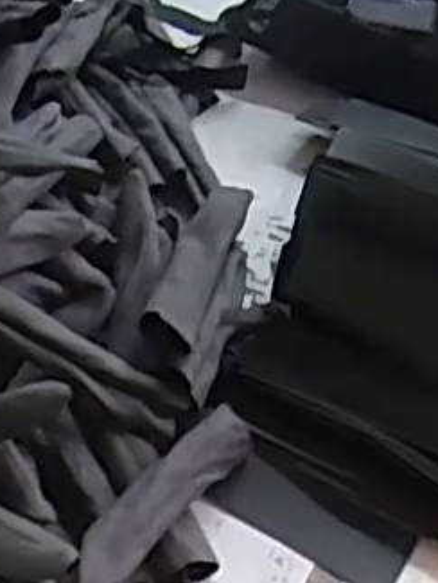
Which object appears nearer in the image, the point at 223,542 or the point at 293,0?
the point at 223,542

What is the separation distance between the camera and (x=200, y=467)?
1.934ft

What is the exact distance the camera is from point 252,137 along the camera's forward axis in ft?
2.792

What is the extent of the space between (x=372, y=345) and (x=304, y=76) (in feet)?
1.036

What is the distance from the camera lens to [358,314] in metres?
0.651

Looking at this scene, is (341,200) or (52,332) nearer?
(52,332)

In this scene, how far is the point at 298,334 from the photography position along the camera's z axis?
0.645 meters

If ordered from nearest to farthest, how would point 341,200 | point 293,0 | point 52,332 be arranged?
point 52,332 < point 341,200 < point 293,0

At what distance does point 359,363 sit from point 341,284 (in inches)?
2.15

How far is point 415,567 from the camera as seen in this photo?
0.595 metres

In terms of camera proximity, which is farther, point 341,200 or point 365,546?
point 341,200

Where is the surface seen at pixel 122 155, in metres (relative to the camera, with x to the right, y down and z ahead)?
(-0.070, -0.100, 0.764)

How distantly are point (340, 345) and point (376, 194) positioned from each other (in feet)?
0.346

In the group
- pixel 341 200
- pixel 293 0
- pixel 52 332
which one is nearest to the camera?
pixel 52 332

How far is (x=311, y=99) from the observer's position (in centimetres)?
87.7

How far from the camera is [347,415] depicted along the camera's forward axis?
620 mm

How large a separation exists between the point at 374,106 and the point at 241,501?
35.7 centimetres

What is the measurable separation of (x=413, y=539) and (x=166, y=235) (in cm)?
24.7

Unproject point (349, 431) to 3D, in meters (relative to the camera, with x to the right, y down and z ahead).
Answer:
(0.074, 0.080, 0.619)

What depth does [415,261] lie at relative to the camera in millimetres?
657

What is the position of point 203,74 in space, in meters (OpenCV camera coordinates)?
(-0.012, -0.180, 0.867)

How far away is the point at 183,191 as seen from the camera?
75.9 centimetres

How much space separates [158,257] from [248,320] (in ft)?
0.235
